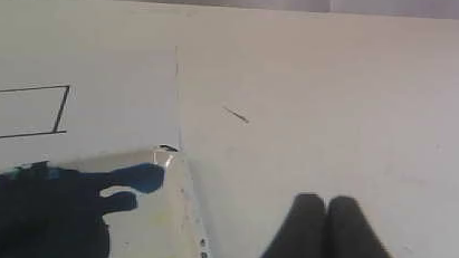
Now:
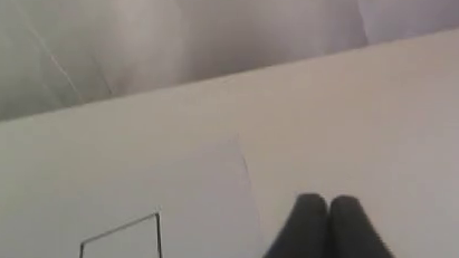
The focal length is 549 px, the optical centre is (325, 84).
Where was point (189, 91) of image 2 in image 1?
[138, 7]
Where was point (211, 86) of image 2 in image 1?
[163, 8]
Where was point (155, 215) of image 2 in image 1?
[66, 86]
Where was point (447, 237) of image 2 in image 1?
[368, 158]
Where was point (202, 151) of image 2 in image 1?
[136, 51]
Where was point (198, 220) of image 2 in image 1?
[111, 99]
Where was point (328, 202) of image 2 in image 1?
on the gripper
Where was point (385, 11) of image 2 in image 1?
out of view
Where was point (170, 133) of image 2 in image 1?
[106, 32]
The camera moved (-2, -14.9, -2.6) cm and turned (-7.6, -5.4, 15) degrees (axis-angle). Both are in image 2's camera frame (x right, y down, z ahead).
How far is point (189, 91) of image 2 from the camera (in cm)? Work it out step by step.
In image 1: (138, 7)
Lens distortion: small
Corrected for the turn = (138, 7) rotated by (7.6, 5.4, -15) degrees = (168, -20)
Parallax in y = -20 - 91 = -111 px
Pixels from centre = -20 - 84 = -104 px
Depth = (focal length * move down - pixels from centre * move ahead) / parallax = (549 * (-14.9) - (-104) * (-2.6)) / (-111) = (-8180.1 - 270.4) / (-111) = -8450.5 / (-111) = 76.1 cm
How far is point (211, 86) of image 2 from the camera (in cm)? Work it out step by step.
In image 1: (163, 8)
Lens distortion: small
Corrected for the turn = (163, 8) rotated by (7.6, 5.4, -15) degrees = (191, -26)
Parallax in y = -26 - 86 = -112 px
Pixels from centre = -26 - 84 = -110 px
Depth = (focal length * move down - pixels from centre * move ahead) / parallax = (549 * (-14.9) - (-110) * (-2.6)) / (-112) = (-8180.1 - 286) / (-112) = -8466.1 / (-112) = 75.6 cm
